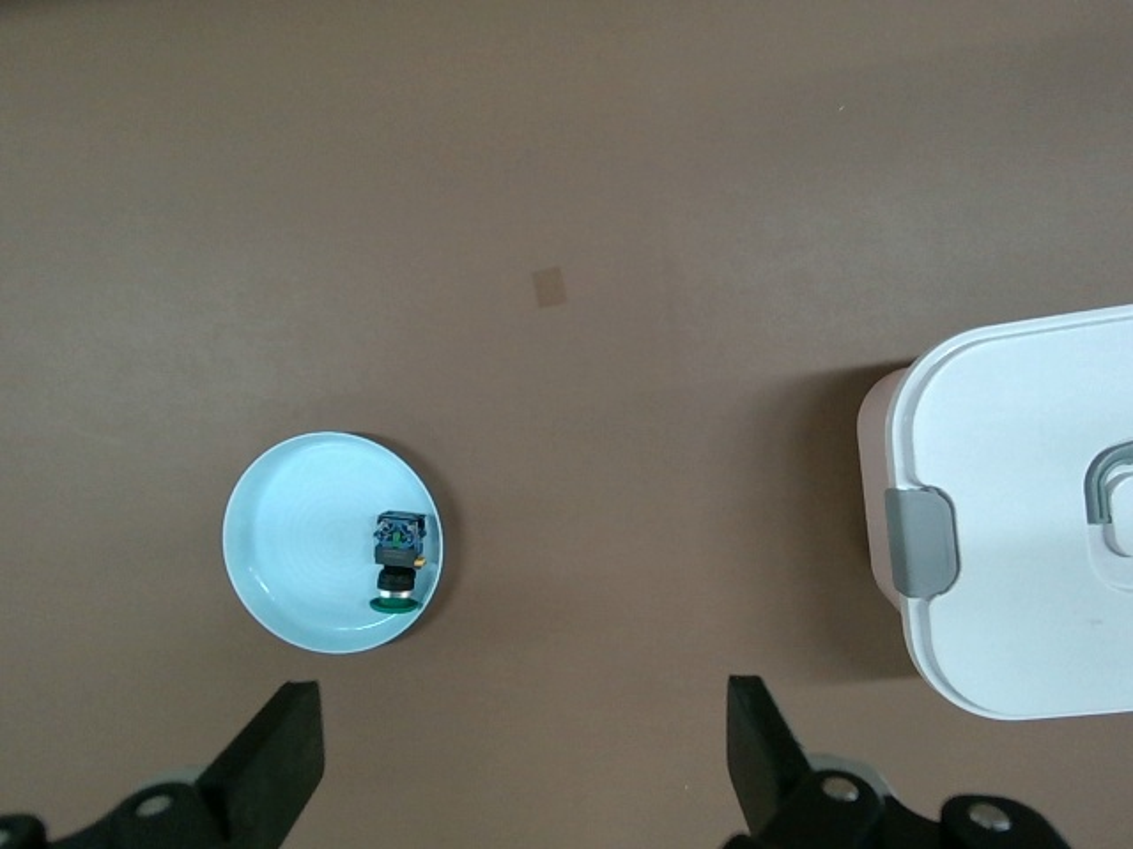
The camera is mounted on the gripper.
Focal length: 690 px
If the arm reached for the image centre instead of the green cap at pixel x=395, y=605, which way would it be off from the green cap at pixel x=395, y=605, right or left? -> Right.
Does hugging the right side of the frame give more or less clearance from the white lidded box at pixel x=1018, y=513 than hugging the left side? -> Less.
